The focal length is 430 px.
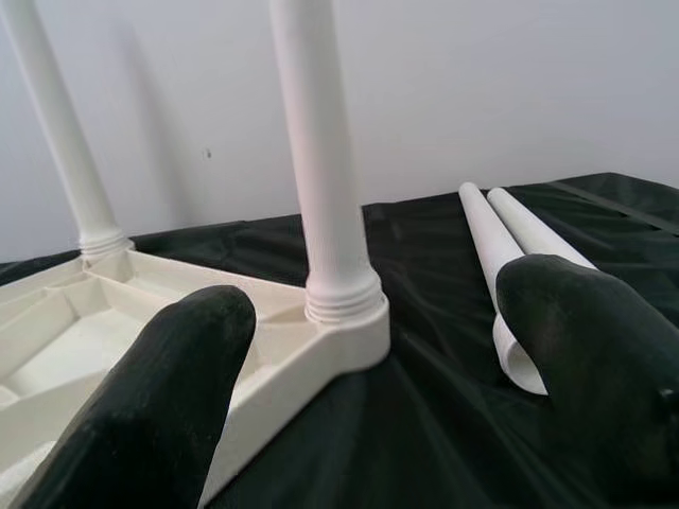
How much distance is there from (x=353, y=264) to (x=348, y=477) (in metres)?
0.11

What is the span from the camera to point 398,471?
7.73 inches

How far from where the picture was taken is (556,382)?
0.262 ft

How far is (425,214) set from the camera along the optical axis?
1.777ft

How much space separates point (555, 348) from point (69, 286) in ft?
1.39

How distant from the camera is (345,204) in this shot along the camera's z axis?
240 millimetres

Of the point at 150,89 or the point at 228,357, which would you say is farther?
the point at 150,89

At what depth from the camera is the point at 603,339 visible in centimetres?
6.8

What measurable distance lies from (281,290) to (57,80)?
30.5 cm

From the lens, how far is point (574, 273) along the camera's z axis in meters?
0.08

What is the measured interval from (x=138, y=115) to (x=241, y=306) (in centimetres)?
54.7

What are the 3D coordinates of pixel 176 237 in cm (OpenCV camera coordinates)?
(-21.8, -1.4, 57.1)

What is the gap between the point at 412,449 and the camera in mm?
209

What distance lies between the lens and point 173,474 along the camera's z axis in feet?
0.21

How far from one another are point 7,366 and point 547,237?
0.43m

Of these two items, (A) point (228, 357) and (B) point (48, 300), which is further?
(B) point (48, 300)

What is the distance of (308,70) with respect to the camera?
0.700 ft

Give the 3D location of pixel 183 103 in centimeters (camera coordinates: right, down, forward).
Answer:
(-20.1, -18.5, 54.6)

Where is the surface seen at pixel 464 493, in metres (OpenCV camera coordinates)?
(0.052, 0.104, 0.179)

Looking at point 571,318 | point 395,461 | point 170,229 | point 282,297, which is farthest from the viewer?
point 170,229

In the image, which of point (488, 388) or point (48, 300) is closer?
point (488, 388)

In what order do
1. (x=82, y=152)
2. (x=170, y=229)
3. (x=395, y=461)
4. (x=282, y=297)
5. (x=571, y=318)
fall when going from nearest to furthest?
(x=571, y=318) → (x=395, y=461) → (x=282, y=297) → (x=82, y=152) → (x=170, y=229)

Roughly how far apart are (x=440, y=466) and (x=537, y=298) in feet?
0.47
